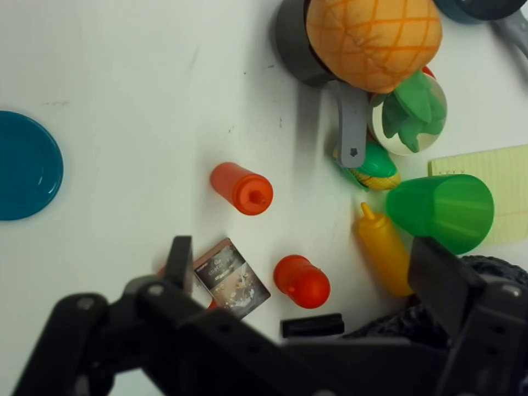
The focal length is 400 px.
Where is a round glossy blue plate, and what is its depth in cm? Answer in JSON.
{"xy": [1, 165], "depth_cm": 36.4}
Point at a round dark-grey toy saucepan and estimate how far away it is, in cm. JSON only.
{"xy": [295, 52], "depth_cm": 37.7}
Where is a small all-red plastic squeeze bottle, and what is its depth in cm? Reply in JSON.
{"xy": [241, 189], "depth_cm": 31.7}
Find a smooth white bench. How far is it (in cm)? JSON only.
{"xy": [132, 71], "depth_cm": 37.8}
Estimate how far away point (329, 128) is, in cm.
43.0
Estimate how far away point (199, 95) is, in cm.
39.5
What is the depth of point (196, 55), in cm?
38.8
